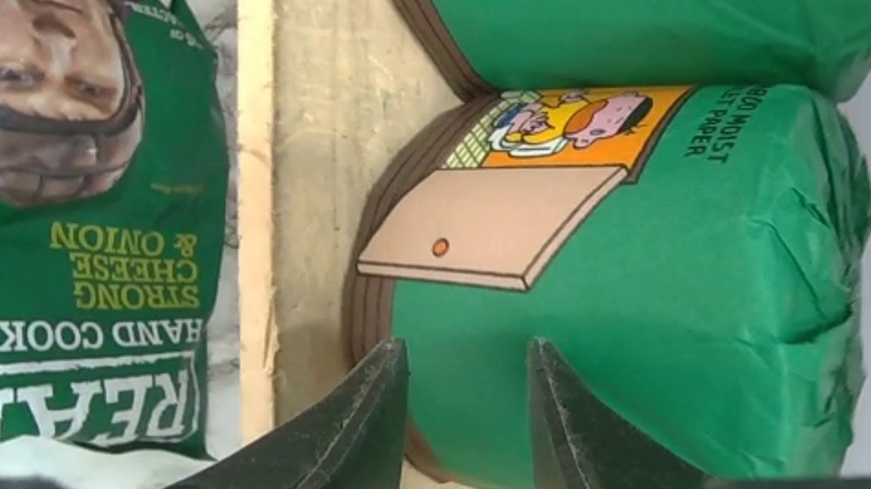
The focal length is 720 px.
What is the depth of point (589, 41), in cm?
17.9
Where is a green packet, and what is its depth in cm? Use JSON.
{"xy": [68, 156], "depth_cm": 28.3}
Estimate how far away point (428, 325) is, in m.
0.175
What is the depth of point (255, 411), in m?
0.180
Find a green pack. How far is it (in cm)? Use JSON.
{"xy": [670, 233], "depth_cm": 14.4}
